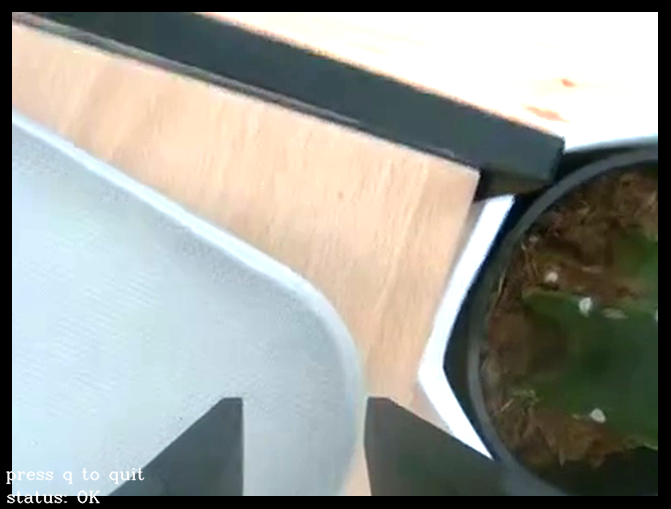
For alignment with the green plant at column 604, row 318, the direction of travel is right.
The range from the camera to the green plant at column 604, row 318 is 6 in.
